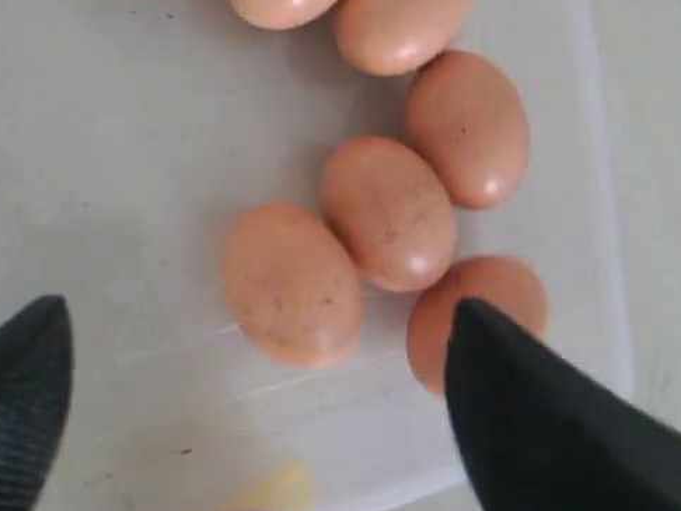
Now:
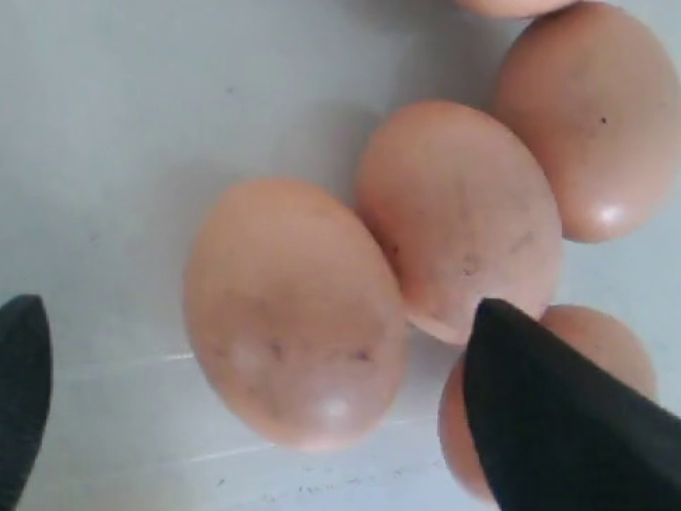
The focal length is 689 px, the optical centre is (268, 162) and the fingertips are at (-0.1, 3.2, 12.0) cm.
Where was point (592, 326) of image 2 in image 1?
[492, 266]
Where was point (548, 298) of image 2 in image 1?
[452, 253]
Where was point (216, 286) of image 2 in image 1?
[239, 275]
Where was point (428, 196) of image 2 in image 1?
[358, 200]
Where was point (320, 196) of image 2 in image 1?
[293, 212]
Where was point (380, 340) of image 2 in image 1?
[338, 290]
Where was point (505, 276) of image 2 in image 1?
[412, 241]
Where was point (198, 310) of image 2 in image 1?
[231, 291]
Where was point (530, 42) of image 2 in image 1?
[417, 84]
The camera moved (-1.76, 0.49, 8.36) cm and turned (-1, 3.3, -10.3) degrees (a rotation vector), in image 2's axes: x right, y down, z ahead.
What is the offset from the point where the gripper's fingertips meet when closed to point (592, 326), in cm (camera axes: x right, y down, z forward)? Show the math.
In image 1: (492, 266)
Lens distortion: small
Without the rotation = (492, 266) rotated by (1, -3.3, 10.3) degrees = (428, 286)
Disparity in x = 428 - 592 = -164 px
Pixels from centre = 428 - 268 = 160 px
Depth = (focal length * move right - pixels from centre * move ahead) / disparity = (689 * (-1.76) - 160 * 8.36) / (-164) = (-1212.64 - 1337.6) / (-164) = -2550.24 / (-164) = 15.6 cm
Right of the camera = (x - centre x) * depth / focal length = (592 - 268) * 15.6 / 689 = 7.3 cm
Down from the camera = (y - centre y) * depth / focal length = (326 - 162) * 15.6 / 689 = 3.7 cm
Offset = (right, down, depth) - fingertips = (7.3, 3.7, 15.6) - (-0.1, 3.2, 12.0) = (7.4, 0.5, 3.6) cm
Between the fingers? no
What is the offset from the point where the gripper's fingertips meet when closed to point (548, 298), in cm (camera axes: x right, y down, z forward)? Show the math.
In image 1: (452, 253)
Lens distortion: small
Without the rotation = (452, 253) rotated by (1, -3.3, 10.3) degrees = (392, 267)
Disparity in x = 392 - 548 = -156 px
Pixels from centre = 392 - 268 = 124 px
Depth = (focal length * move right - pixels from centre * move ahead) / disparity = (689 * (-1.76) - 124 * 8.36) / (-156) = (-1212.64 - 1036.64) / (-156) = -2249.28 / (-156) = 14.4 cm
Right of the camera = (x - centre x) * depth / focal length = (548 - 268) * 14.4 / 689 = 5.9 cm
Down from the camera = (y - centre y) * depth / focal length = (298 - 162) * 14.4 / 689 = 2.8 cm
Offset = (right, down, depth) - fingertips = (5.9, 2.8, 14.4) - (-0.1, 3.2, 12.0) = (6.0, -0.4, 2.4) cm
Between the fingers? no
